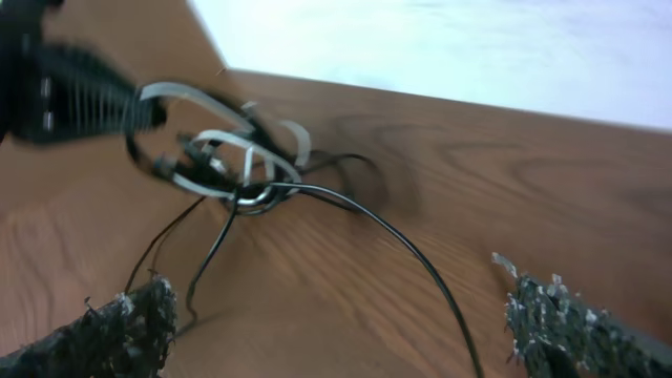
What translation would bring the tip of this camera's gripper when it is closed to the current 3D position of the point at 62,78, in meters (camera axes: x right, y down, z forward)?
(-0.169, -0.103, 0.117)

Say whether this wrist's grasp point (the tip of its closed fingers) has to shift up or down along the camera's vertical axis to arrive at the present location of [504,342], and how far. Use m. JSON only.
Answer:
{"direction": "down", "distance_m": 0.091}

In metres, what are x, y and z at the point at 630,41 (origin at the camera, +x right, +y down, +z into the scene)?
(0.288, -0.141, 0.327)

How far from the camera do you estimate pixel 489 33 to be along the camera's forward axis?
40.8cm

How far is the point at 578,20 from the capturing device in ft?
1.121

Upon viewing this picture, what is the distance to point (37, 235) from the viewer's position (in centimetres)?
64.5

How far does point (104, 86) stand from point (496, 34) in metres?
0.407

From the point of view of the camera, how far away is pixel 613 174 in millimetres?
343

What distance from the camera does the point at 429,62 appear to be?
0.495m

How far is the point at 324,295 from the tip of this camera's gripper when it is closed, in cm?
27.4

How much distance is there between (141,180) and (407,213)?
1.754 feet

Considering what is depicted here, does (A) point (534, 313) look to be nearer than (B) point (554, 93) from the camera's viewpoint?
Yes

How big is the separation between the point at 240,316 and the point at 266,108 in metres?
0.444

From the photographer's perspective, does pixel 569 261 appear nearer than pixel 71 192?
Yes

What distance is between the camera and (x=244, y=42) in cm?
79.5

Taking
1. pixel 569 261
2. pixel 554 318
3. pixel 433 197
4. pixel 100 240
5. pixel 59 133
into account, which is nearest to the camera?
pixel 554 318

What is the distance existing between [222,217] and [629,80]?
517 mm

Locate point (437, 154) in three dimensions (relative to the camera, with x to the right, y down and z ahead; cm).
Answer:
(13.6, -4.2, 44.4)

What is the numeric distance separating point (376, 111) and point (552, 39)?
0.256 meters

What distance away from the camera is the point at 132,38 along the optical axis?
2.526 ft

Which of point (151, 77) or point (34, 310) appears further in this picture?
point (151, 77)

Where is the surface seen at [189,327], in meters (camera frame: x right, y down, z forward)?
(-0.163, 0.159, 0.386)

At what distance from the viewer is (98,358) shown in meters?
0.070

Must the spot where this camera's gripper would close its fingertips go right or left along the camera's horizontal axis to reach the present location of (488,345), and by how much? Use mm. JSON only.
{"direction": "right", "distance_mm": 127}

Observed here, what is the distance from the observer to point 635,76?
0.343 meters

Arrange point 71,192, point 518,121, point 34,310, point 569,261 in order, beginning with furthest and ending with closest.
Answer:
point 71,192 > point 34,310 > point 518,121 > point 569,261

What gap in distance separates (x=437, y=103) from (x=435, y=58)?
6.8 centimetres
